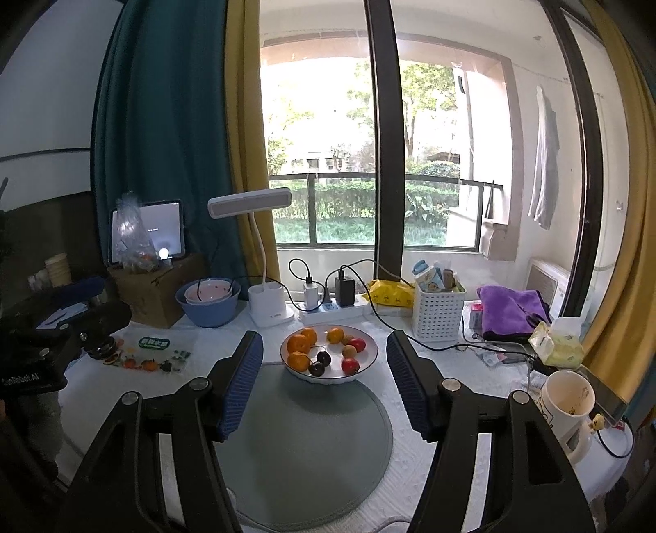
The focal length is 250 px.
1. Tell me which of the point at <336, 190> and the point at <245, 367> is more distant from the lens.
point at <336, 190>
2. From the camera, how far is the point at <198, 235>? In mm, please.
685
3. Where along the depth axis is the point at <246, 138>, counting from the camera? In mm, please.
484
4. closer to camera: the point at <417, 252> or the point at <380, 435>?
point at <380, 435>
